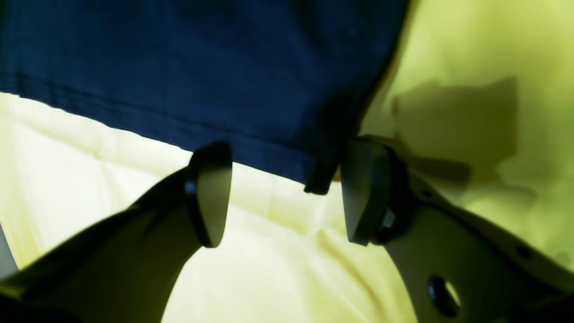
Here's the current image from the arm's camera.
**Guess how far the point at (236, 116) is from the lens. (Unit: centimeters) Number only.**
16.0

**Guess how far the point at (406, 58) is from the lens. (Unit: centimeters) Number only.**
11.2

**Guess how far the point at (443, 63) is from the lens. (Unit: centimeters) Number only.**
10.7

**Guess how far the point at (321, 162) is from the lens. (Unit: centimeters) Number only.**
14.2

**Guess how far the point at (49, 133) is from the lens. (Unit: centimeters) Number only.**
27.7

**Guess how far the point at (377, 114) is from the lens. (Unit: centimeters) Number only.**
12.5

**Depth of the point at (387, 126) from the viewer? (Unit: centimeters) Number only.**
12.5

